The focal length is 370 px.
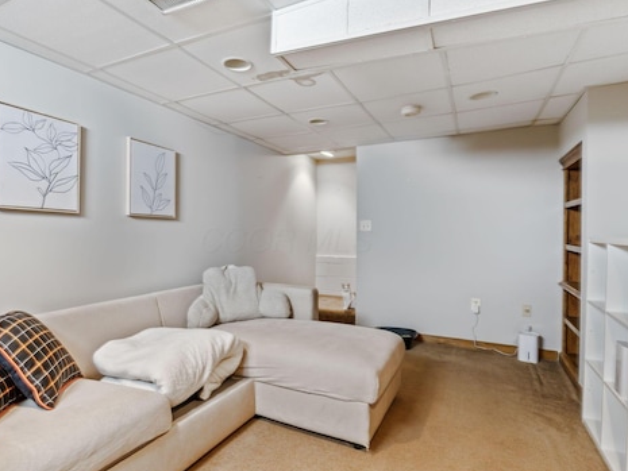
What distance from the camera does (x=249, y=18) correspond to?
179cm

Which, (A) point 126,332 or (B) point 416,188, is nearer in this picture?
(A) point 126,332

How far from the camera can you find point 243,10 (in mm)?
1728

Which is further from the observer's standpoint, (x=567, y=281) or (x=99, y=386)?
(x=567, y=281)

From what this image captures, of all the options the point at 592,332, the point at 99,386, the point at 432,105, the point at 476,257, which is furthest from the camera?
the point at 476,257

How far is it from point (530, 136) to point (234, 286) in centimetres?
318

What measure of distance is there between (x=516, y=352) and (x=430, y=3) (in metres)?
3.40

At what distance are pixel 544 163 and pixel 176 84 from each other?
3.41m

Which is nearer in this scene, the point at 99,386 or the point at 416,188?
the point at 99,386

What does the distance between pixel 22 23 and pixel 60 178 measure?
83 cm

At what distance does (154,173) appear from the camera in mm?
2860

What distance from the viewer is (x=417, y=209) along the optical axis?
4199mm

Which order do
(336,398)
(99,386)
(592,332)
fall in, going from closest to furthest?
(99,386) < (336,398) < (592,332)

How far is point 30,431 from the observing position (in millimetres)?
1225

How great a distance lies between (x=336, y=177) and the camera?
243 inches

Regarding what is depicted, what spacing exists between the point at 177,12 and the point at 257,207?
2.62 m

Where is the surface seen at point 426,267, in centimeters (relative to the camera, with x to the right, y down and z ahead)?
(121, 36, 416)

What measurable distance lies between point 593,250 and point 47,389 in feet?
10.2

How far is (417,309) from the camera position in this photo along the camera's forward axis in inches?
165

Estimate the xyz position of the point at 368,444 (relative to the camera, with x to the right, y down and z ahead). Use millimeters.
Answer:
(281, 1120, 1986)

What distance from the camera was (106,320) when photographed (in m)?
2.15

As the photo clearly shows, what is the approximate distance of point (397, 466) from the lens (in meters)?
1.90

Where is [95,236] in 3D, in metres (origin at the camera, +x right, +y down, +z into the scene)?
(-1.51, 0.01, 2.42)
